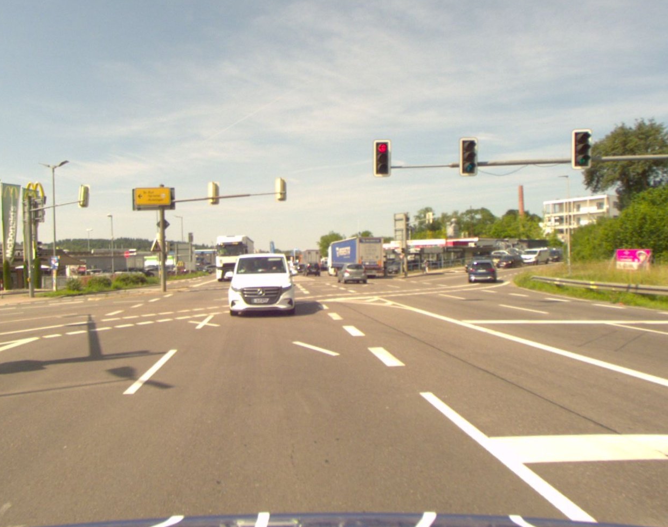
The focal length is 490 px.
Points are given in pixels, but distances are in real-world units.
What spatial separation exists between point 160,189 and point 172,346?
19.5m

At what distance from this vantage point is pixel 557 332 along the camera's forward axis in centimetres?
1230

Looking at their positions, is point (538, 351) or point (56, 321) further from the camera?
point (56, 321)

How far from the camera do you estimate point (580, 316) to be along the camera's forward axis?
636 inches

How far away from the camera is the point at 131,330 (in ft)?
40.1

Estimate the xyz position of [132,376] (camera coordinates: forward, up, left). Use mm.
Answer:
(7085, -1726, 3091)

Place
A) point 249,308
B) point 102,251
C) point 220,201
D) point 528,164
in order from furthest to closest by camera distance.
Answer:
point 102,251 → point 220,201 → point 528,164 → point 249,308

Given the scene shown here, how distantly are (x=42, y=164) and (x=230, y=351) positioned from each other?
28290 millimetres

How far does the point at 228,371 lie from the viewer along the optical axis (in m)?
7.48

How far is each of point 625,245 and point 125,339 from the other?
1525 inches

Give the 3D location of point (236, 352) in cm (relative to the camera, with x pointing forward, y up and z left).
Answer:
(897, -167, 188)

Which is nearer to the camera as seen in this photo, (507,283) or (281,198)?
(281,198)

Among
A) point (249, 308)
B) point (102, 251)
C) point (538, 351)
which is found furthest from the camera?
point (102, 251)

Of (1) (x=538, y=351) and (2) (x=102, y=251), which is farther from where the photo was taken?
(2) (x=102, y=251)

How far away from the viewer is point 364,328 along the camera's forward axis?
12188 mm

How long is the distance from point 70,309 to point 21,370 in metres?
13.2

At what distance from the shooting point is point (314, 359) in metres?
8.35

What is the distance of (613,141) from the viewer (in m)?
59.1

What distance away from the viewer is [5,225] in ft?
122

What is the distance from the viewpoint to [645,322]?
14801 millimetres

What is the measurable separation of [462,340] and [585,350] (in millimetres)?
2126

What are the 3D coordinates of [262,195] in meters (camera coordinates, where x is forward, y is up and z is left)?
(27.88, 3.88, 4.31)

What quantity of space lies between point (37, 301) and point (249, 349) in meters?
22.7
